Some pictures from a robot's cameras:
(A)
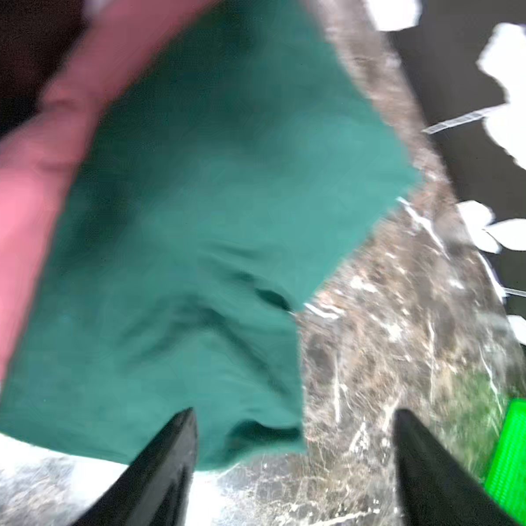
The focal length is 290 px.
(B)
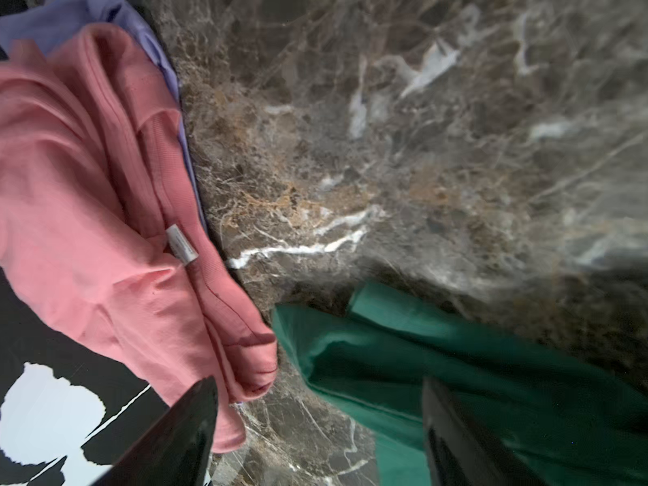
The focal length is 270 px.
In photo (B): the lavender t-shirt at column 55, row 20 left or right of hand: Left.
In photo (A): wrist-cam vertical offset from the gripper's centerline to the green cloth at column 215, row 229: Up: 1.0in.
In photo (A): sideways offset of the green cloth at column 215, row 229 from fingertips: Left: 1.6in.
